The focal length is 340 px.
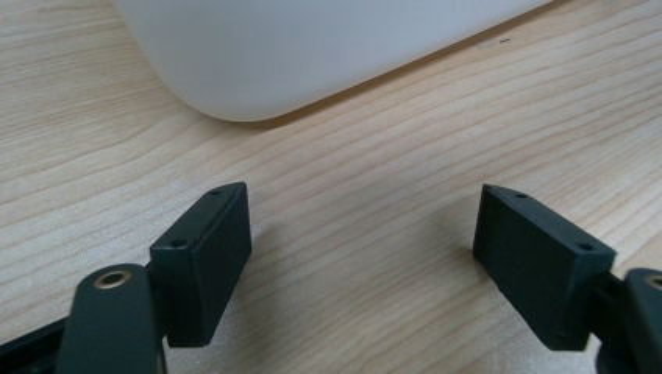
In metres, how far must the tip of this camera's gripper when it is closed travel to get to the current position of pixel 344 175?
0.014

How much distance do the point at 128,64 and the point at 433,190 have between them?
137mm

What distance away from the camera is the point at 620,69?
0.146m

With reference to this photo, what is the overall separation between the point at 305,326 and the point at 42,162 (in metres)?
0.110

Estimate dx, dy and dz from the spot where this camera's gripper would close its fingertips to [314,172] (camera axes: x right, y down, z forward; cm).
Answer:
(-1.5, -1.3, 0.7)

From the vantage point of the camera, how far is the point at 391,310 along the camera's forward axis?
9.9 centimetres

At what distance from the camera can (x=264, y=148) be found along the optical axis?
0.411 ft

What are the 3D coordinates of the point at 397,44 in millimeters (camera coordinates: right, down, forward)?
(23, -51, 119)

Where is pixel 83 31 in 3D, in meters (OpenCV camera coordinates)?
(-0.114, -0.072, 0.155)

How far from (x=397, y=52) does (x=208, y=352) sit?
11.5 cm

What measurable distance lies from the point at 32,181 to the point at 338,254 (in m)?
0.109

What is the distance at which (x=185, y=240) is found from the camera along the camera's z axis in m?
0.068

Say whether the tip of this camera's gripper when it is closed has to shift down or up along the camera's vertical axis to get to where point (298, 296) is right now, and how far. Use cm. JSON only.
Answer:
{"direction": "down", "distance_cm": 2.5}

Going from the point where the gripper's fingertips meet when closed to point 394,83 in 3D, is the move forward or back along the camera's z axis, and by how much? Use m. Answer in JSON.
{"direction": "forward", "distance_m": 0.028}

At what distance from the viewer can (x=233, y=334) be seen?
0.313ft

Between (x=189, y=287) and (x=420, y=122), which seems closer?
(x=189, y=287)

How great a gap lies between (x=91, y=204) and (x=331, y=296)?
8.6cm

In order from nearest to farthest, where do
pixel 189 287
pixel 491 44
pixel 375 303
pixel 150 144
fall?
pixel 189 287 → pixel 375 303 → pixel 150 144 → pixel 491 44

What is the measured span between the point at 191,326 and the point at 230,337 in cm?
2.9

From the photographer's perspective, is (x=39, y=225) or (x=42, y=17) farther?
(x=42, y=17)

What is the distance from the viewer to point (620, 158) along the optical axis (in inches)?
4.89

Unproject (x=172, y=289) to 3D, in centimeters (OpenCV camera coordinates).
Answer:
(-3.2, 2.0, 6.7)

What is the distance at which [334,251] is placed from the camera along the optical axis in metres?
0.107

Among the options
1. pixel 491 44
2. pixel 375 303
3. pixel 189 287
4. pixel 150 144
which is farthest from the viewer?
pixel 491 44

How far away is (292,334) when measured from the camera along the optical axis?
96mm

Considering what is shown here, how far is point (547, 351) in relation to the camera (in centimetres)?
9.4

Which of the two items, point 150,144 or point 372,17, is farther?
point 150,144
